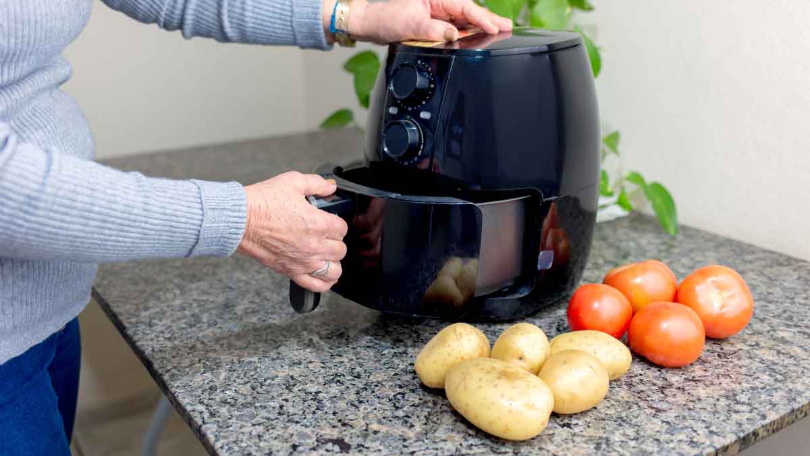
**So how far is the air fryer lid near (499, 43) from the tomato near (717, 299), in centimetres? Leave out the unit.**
34.4

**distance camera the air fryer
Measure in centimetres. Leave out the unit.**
111.8

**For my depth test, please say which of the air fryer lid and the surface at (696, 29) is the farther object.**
surface at (696, 29)

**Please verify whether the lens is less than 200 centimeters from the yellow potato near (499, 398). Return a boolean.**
True

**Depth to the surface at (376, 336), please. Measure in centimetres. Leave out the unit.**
120.6

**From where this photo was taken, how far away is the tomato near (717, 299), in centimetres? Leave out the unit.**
114.0

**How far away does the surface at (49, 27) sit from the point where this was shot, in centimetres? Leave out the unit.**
104.9

